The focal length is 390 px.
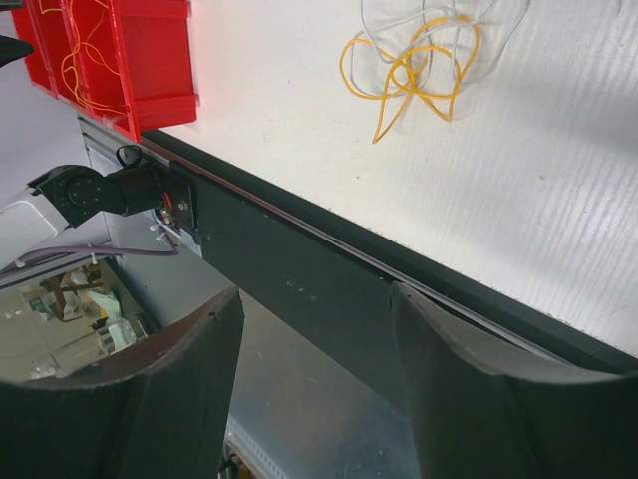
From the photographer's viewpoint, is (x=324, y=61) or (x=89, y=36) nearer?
(x=324, y=61)

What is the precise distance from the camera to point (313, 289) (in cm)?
39.9

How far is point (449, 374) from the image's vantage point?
8.4 cm

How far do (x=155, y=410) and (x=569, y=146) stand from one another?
8.95 inches

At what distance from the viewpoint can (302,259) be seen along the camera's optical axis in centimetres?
39.6

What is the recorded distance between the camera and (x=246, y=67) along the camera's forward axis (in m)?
0.359

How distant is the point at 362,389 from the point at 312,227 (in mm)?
176

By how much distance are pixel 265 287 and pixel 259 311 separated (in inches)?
1.97

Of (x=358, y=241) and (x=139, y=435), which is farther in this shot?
(x=358, y=241)

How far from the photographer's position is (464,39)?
0.223 m

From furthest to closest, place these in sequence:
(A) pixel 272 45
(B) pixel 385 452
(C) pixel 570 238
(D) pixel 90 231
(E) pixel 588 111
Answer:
(D) pixel 90 231 > (B) pixel 385 452 > (A) pixel 272 45 > (C) pixel 570 238 > (E) pixel 588 111

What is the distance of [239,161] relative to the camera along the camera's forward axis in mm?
418

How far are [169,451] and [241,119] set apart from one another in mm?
360

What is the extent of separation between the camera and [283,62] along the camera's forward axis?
32.5 cm

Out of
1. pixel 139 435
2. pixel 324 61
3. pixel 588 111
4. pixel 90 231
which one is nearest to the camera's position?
pixel 139 435

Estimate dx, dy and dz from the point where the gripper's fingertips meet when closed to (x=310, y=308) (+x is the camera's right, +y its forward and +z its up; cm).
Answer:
(-0.9, 26.4, -5.0)

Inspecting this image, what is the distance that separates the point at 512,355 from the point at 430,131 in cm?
20.6

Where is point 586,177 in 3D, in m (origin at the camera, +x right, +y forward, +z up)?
(0.142, 0.205, 0.036)

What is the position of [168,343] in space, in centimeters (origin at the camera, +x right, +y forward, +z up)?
(-3.5, 8.9, -2.3)

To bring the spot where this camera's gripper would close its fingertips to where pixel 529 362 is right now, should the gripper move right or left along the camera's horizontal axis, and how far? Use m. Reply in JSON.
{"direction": "right", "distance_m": 0.041}

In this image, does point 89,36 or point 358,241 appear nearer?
point 358,241

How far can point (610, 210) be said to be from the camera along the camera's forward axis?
202 millimetres

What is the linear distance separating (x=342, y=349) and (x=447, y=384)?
1.058ft

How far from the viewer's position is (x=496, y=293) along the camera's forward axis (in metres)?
0.266

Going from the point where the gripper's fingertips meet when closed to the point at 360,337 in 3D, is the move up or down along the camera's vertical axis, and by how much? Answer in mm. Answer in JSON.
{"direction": "down", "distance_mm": 72}

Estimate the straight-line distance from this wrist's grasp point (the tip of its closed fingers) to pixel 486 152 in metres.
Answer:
0.154

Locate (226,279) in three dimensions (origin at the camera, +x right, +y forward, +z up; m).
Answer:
(-0.127, 0.527, -0.047)
